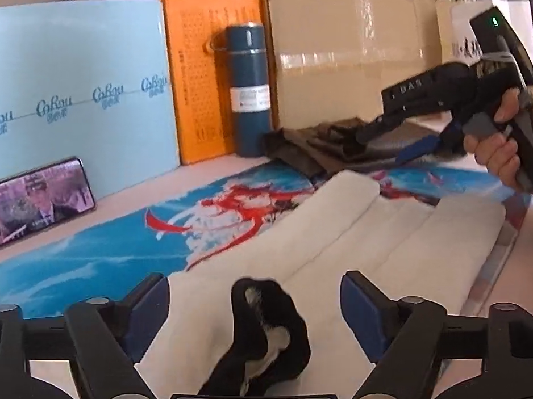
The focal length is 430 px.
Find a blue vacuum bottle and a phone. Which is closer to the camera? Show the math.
Blue vacuum bottle: at (246, 46), depth ≈ 67.3 cm
Phone: at (16, 208), depth ≈ 45.6 cm
Depths: 45.6 < 67.3
Closer to the camera: phone
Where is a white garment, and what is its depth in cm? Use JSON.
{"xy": [417, 248], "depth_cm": 33.3}
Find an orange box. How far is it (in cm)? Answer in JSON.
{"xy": [199, 18], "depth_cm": 68.4}
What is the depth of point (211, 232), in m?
0.436
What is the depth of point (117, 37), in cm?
57.1
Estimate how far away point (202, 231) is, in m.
0.443
